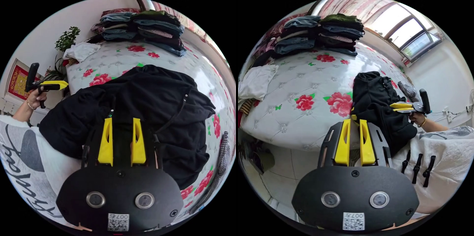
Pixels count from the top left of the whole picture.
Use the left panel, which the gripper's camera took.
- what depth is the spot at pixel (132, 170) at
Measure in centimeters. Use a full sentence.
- The range from the camera to the spot at pixel (132, 170) is 4.5 cm.
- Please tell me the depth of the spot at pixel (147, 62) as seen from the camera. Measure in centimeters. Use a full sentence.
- The spot at pixel (147, 62) appears at a camera distance of 25.6 cm.
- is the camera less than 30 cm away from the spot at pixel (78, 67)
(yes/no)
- no
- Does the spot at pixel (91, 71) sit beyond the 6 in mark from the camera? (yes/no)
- yes
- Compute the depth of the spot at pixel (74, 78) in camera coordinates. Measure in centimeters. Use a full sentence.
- The range from the camera to the spot at pixel (74, 78) is 35.1 cm.
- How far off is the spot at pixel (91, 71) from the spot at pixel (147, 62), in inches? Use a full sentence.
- A straight line from the spot at pixel (147, 62) to the spot at pixel (91, 71) would be 12.2 in long.
